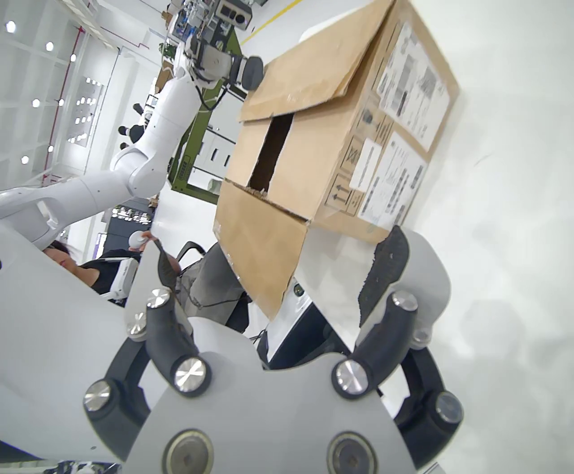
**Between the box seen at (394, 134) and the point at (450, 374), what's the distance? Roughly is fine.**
27 cm

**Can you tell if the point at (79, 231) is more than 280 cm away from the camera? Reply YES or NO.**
YES

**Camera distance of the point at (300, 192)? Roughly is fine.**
24 cm

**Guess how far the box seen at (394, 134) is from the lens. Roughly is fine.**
23 cm

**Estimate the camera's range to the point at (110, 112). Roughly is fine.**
521 cm

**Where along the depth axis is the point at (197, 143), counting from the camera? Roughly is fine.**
90 cm

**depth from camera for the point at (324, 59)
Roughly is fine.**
23 cm

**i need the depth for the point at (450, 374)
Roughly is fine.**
21 cm

